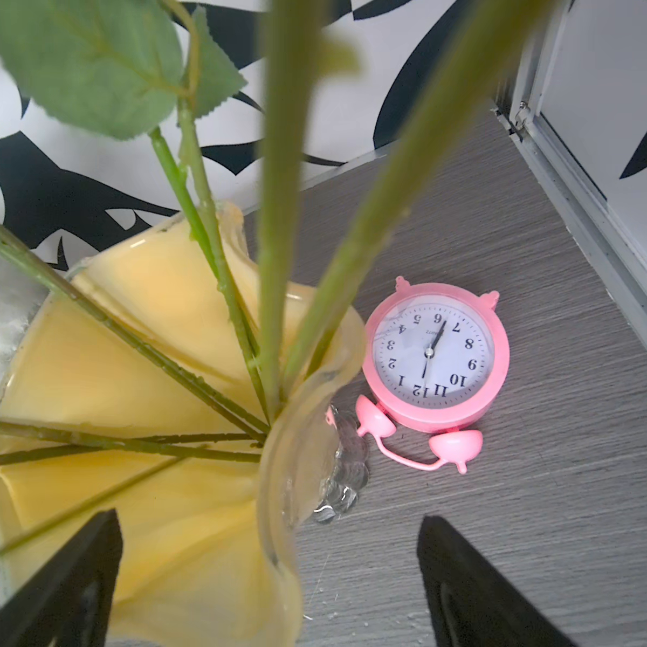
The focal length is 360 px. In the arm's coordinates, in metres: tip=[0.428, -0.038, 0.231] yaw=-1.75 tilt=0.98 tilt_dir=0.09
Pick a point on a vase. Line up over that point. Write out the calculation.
Vase: pixel (78, 383)
Where the gripper would land: (393, 526)
Offset right in the picture ≈ -0.099 m
Offset up in the picture ≈ 0.051 m
Picture right, in the arm's axes = (cos(yaw), sin(yaw)) = (cos(-1.75), sin(-1.75)) = (-0.178, -0.984)
Picture up, in the arm's axes = (-sin(yaw), cos(yaw)) = (0.984, -0.178)
Move = offset right × picture right + offset up × picture up = -0.099 × (-0.178, -0.984) + 0.051 × (0.984, -0.178) = (0.068, 0.088) m
Goal = tip + move = (0.428, -0.038) + (0.068, 0.088) = (0.496, 0.050) m
Length of the move = √(0.068² + 0.088²) = 0.111 m
Lined up already (within 0.02 m)? 0.111 ≥ 0.02, so no
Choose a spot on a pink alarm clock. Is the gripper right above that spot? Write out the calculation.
Pink alarm clock: pixel (439, 358)
Where the gripper would land: (393, 526)
Offset right in the picture ≈ 0.052 m
Offset up in the picture ≈ 0.110 m
Picture right, in the arm's axes = (cos(yaw), sin(yaw)) = (cos(-1.75), sin(-1.75)) = (-0.178, -0.984)
Picture up, in the arm's axes = (-sin(yaw), cos(yaw)) = (0.984, -0.178)
Move = offset right × picture right + offset up × picture up = 0.052 × (-0.178, -0.984) + 0.110 × (0.984, -0.178) = (0.099, -0.071) m
Goal = tip + move = (0.428, -0.038) + (0.099, -0.071) = (0.527, -0.109) m
Length of the move = √(0.099² + (-0.071)²) = 0.122 m
Lined up (within 0.02 m)? 0.122 ≥ 0.02, so no
